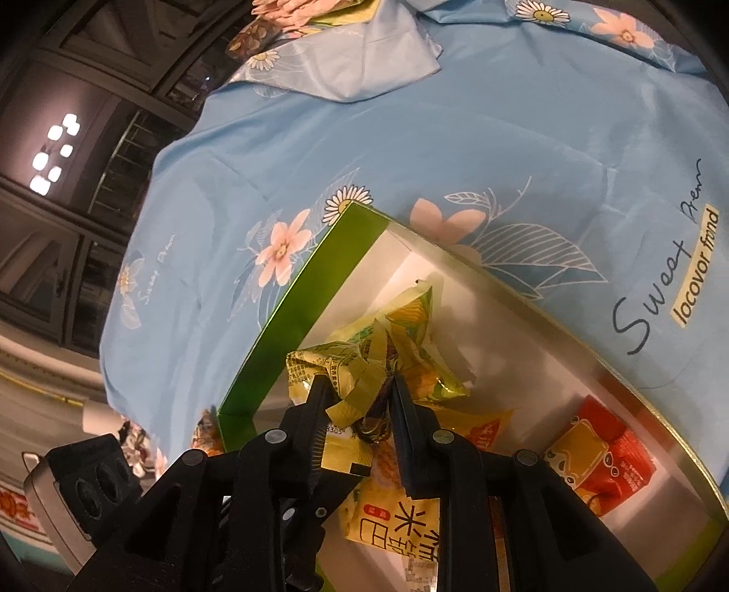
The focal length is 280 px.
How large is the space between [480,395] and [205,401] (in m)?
0.399

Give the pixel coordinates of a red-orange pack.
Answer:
(606, 460)

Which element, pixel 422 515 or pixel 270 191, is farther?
pixel 270 191

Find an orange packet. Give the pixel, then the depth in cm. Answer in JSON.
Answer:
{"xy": [205, 432], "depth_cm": 30.9}

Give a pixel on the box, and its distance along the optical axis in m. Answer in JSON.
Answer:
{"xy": [291, 310], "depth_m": 0.187}

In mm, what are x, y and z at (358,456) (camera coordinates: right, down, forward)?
(-2, 62, 109)

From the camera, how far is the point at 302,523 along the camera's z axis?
0.087 m

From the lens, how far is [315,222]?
311 millimetres

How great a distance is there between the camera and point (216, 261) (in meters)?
0.469

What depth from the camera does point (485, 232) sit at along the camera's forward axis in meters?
0.181

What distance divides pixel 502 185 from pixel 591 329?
128 millimetres

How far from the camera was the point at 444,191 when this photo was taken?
21.7cm

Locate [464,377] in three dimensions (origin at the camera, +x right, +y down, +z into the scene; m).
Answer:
(0.061, 0.039, 0.158)

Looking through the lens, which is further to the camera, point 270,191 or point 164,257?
point 164,257

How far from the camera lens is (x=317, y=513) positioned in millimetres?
96

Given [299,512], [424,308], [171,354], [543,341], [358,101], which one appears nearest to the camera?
[299,512]

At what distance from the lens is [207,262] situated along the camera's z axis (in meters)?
0.479

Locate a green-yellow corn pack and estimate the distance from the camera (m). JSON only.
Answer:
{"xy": [410, 318], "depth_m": 0.163}

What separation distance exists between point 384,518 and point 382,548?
0.064 feet

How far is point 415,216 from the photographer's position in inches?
8.83

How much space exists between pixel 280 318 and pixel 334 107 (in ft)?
1.397
